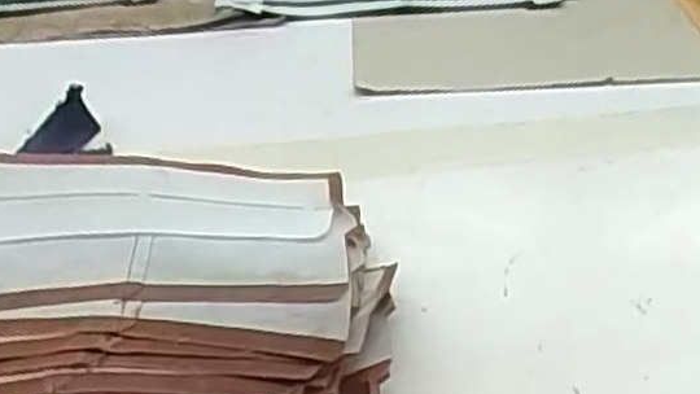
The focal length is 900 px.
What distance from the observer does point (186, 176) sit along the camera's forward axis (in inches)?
21.85

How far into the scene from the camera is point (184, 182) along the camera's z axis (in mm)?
551

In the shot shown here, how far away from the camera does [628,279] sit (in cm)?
56.6

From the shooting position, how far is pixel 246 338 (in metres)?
0.457

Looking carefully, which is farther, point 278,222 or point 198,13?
point 198,13

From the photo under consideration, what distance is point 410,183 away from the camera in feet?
2.306

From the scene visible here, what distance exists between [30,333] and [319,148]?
1.033 feet

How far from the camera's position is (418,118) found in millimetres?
759

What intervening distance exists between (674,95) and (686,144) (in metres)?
0.065

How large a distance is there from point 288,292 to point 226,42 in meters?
0.440

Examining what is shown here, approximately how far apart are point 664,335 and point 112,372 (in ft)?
1.035

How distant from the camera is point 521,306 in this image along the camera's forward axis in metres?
0.574

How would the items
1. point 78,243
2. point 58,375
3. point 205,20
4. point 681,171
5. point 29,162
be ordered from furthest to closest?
point 205,20 → point 681,171 → point 29,162 → point 78,243 → point 58,375

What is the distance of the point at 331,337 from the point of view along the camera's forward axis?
0.461 meters

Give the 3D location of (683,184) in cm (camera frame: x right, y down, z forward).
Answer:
(23.7, -0.9, 63.8)

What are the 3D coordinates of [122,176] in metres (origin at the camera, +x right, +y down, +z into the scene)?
(-0.136, -0.012, 0.546)

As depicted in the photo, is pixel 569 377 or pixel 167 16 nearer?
pixel 569 377

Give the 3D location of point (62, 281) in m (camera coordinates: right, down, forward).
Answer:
(-0.149, 0.044, 0.476)

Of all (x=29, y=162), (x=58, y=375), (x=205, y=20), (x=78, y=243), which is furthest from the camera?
(x=205, y=20)

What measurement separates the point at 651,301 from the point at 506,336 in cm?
9.3

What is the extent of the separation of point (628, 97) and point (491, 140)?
0.130 metres

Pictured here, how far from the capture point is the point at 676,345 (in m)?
0.531

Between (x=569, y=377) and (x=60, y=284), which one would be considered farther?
(x=569, y=377)
